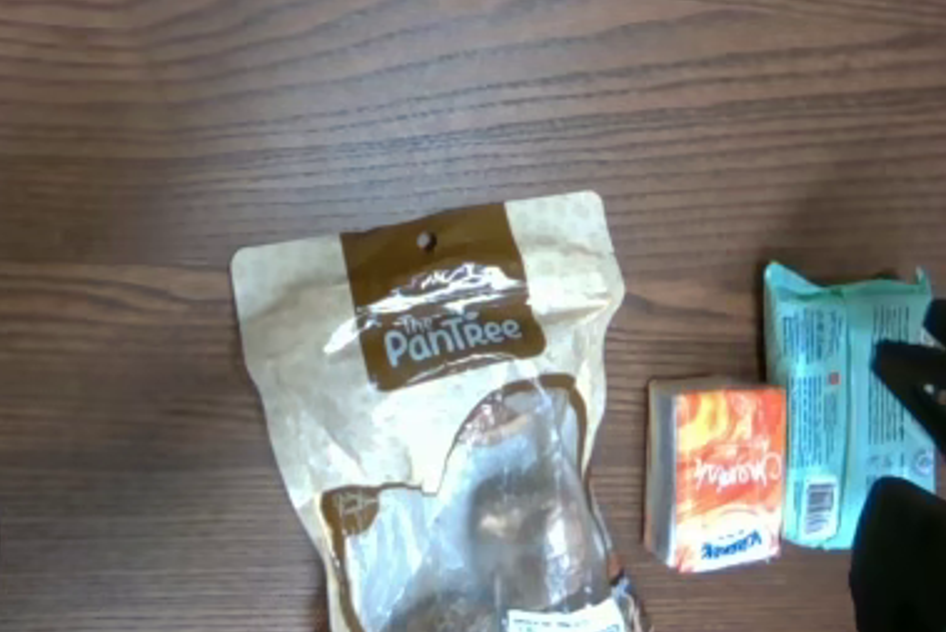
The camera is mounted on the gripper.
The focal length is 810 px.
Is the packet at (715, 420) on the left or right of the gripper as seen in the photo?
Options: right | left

right

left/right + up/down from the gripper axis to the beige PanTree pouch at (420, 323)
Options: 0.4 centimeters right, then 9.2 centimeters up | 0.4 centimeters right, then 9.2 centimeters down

0.4 centimeters right, then 9.2 centimeters down

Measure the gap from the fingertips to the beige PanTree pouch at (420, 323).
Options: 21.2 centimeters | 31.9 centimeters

21.2 centimeters

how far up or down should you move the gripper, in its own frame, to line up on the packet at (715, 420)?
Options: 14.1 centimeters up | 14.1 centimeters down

14.1 centimeters down

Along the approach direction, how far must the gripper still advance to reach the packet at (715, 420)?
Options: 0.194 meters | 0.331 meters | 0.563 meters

0.194 meters

